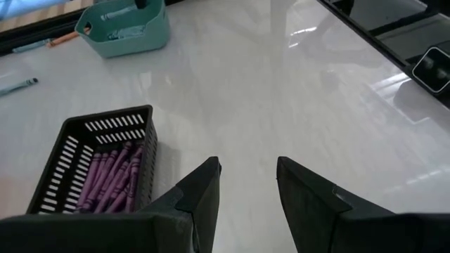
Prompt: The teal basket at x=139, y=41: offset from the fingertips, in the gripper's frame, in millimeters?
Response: Left: 172 millimeters / up: 64 millimeters / forward: 349 millimeters

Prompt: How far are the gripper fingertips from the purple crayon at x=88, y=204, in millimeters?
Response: About 232 millimeters

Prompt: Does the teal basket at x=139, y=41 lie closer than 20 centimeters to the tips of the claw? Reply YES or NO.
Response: NO

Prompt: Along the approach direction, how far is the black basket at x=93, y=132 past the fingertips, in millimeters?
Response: About 180 millimeters

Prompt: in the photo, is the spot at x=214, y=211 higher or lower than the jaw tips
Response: Lower

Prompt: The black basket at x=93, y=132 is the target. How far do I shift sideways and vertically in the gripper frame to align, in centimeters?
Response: Left: 18.7 centimeters / down: 5.1 centimeters

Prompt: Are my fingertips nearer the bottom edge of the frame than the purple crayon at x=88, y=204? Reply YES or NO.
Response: NO

